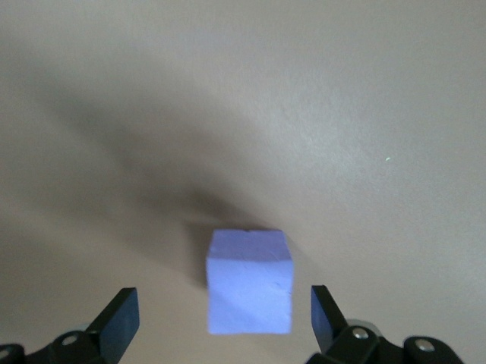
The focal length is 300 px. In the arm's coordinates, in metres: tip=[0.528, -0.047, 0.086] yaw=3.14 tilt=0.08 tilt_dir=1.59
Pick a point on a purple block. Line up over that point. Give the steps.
Purple block: pixel (248, 263)
Spot straight below the gripper: (228, 260)
Offset right in the picture ≈ 0.013 m
Offset up in the picture ≈ -0.002 m
Picture right, in the arm's axes = (cos(yaw), sin(yaw)) = (cos(3.14), sin(3.14)) = (-1.000, 0.002)
Picture up, in the arm's axes = (-sin(yaw), cos(yaw)) = (-0.002, -1.000)
Move = offset right × picture right + offset up × picture up = 0.013 × (-1.000, 0.002) + (-0.002) × (-0.002, -1.000) = (-0.013, 0.002) m
Target = tip + move = (0.528, -0.047) + (-0.013, 0.002) = (0.515, -0.045) m
Distance to move = √((-0.013)² + 0.002²) = 0.013 m
Lined up to begin with (within 0.02 m)? 0.013 < 0.02, so yes
